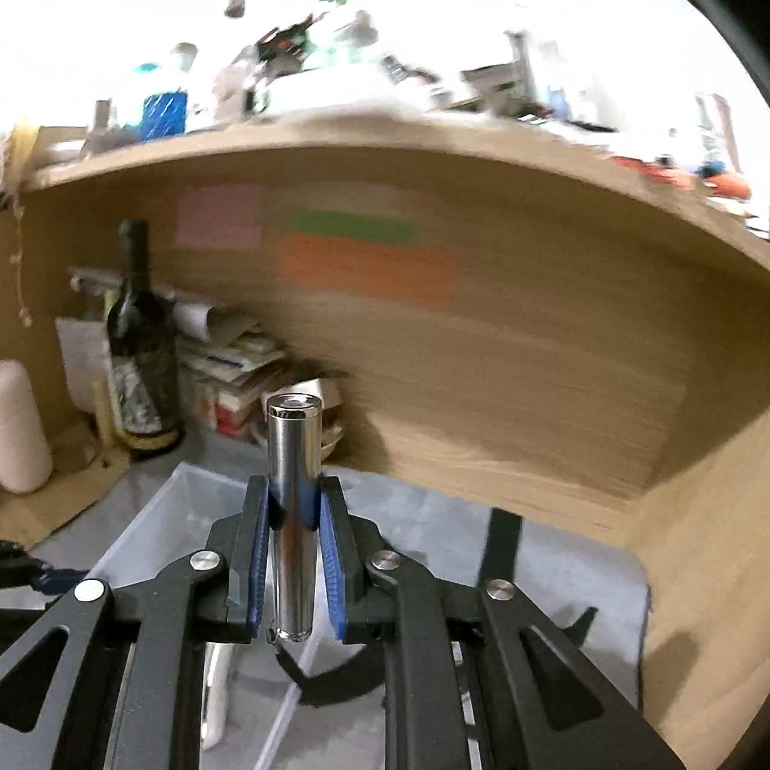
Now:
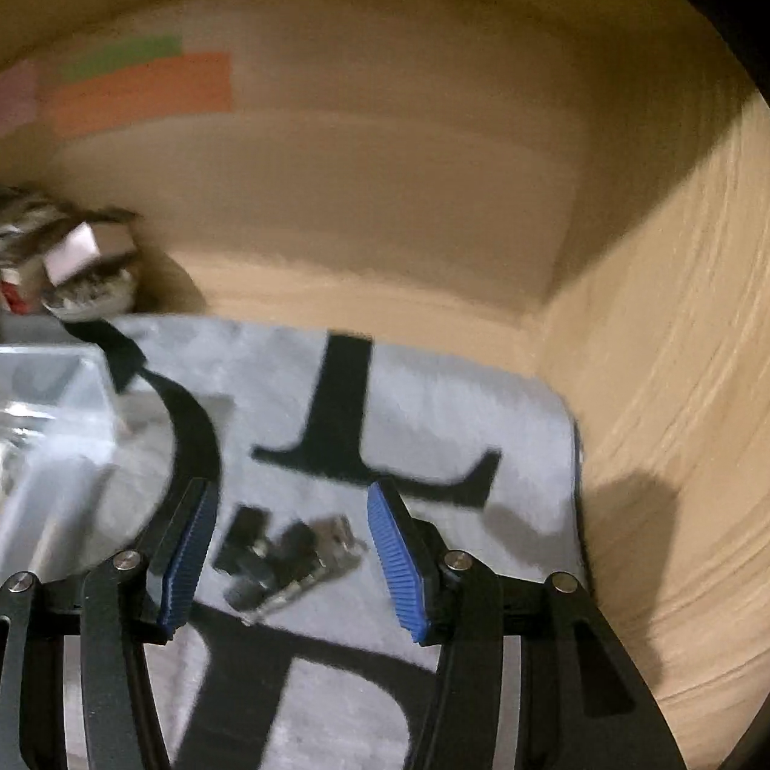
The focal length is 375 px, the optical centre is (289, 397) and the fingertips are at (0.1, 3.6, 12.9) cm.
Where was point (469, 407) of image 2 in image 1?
[582, 574]
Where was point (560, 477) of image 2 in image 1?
[633, 628]
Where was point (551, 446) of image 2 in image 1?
[631, 605]
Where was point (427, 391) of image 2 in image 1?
[555, 560]
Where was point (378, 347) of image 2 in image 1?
[526, 523]
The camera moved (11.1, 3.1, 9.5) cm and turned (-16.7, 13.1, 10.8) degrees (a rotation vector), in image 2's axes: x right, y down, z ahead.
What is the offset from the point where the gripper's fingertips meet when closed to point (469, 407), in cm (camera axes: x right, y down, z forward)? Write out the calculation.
In image 1: (582, 574)
Lens distortion: too large to triangulate
Depth: about 26.8 cm
Right of the camera: about 14.0 cm
Down from the camera: about 0.7 cm
From the fingertips = (right, down, depth) - fingertips = (14.0, 0.7, 26.8) - (0.1, 3.6, 12.9) = (13.9, -2.9, 13.9) cm
If I closed now, would that point be between the fingertips? no
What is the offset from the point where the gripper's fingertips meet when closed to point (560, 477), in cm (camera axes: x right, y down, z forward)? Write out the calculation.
In image 1: (633, 628)
Lens distortion: too large to triangulate
Depth: about 21.6 cm
Right of the camera: about 19.7 cm
Down from the camera: about 5.8 cm
From the fingertips = (right, down, depth) - fingertips = (19.7, 5.8, 21.6) - (0.1, 3.6, 12.9) = (19.6, 2.2, 8.7) cm
If I closed now, would that point be between the fingertips? no
